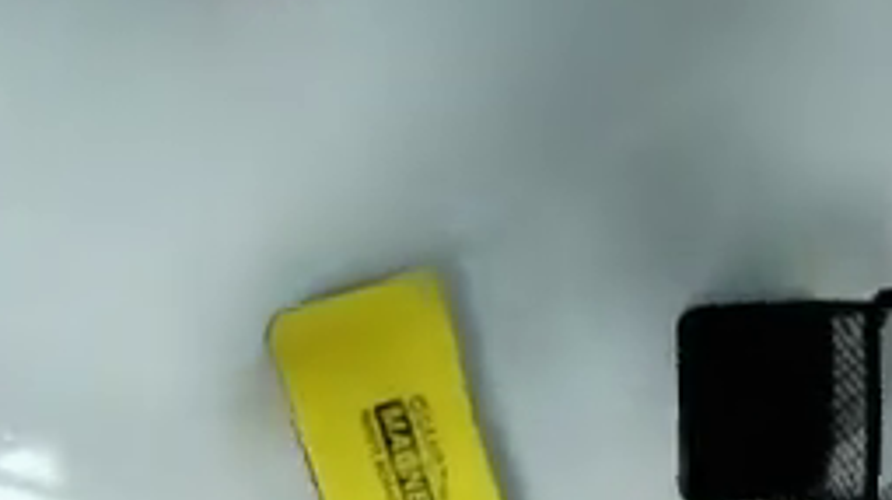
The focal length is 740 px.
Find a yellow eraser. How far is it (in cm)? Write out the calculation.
Location: (369, 358)
Edges: (319, 496), (481, 441)
Apparent span = sqrt((481 - 319)^2 + (496 - 441)^2) = 171 px
Actual span ≈ 4.8 cm
Depth = focal length * actual span / apparent span = 740 * 4.8 / 171 = 20.8 cm
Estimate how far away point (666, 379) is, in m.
0.245
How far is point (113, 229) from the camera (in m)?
0.212
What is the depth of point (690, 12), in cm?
24.8
